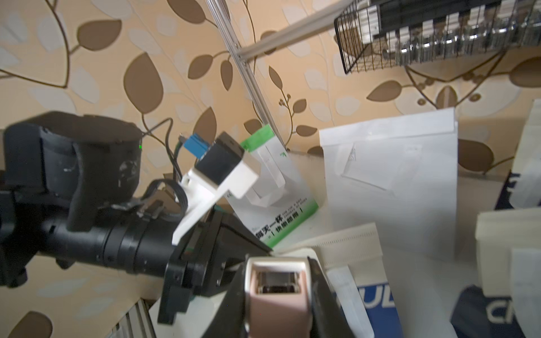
### What's the camera depth reading for the point at [413, 322] (meters)? Use a full sentence.
From where the picture was taken, the point at [413, 322] is about 0.320 meters away.

### The point at [325, 82] to the point at [132, 270], how far (meters)? Use a full sentence.
The actual distance between the point at [325, 82] and the point at [132, 270] is close to 0.582 meters.

### Of the point at [132, 270] and the point at [183, 99], which has the smaller depth? Use a full sentence.
Of the point at [183, 99] and the point at [132, 270], the one nearer the lens is the point at [132, 270].

### The point at [204, 177] — depth (meters)? Use a full sentence.
The distance from the camera to the point at [204, 177] is 0.169 meters.

### Distance of the point at [325, 82] from the lens (meters)? Use a full sentence.
The point at [325, 82] is at a depth of 0.568 meters.

### Please determine how far apart the point at [204, 177] and the point at [183, 99] are. Report lengths in meters. Use a full sentence.
Going straight from the point at [204, 177] to the point at [183, 99] covers 0.552 meters.

